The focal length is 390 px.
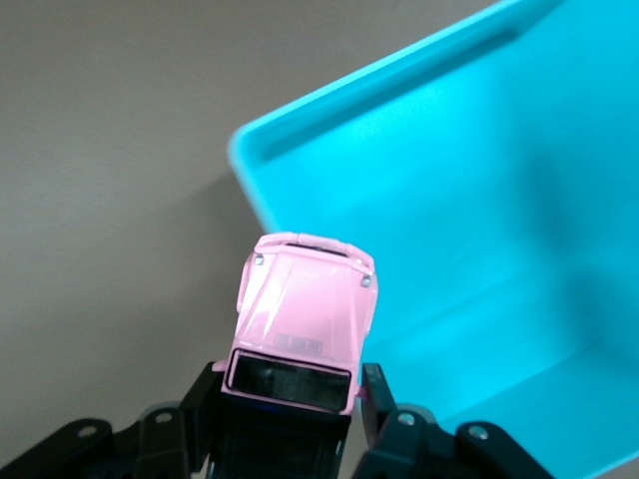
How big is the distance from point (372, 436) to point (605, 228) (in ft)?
0.928

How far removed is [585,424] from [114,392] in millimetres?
391

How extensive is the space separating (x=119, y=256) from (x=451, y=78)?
0.297 m

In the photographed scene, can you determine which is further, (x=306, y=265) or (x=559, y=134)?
(x=559, y=134)

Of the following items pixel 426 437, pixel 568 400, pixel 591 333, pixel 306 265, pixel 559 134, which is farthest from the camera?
pixel 591 333

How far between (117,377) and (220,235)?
0.151m

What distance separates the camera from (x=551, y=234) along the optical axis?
34.0 centimetres

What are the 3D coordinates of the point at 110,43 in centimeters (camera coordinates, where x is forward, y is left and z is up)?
(27.1, 15.0, 14.0)

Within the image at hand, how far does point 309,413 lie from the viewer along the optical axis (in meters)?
0.131

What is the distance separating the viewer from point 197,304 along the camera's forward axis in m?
0.318

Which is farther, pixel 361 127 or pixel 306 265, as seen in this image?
pixel 361 127

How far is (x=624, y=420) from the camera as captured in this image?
30.1 cm

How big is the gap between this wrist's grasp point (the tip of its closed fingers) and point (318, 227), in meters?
0.167

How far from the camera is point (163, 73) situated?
0.916ft

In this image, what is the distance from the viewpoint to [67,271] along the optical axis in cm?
30.0

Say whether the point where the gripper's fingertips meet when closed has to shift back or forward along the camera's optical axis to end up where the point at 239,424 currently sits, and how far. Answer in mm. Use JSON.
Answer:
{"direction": "back", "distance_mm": 35}

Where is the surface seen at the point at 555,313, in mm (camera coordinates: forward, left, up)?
(358, -218, -68)

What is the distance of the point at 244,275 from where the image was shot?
145 mm

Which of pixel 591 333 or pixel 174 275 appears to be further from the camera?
pixel 591 333

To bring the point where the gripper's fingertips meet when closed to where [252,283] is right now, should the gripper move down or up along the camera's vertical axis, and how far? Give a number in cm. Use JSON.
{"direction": "up", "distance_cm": 4.4}

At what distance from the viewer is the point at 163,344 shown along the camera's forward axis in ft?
1.053

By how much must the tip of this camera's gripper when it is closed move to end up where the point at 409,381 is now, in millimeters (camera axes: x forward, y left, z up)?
(193, -92, -71)

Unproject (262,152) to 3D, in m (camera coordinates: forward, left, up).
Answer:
(0.291, 0.045, 0.067)

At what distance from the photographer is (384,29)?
291mm

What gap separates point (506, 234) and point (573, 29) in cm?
15.7

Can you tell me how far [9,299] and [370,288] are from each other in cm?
30.6

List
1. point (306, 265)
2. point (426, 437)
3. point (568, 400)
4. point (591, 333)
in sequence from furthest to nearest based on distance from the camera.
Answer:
point (591, 333)
point (568, 400)
point (306, 265)
point (426, 437)
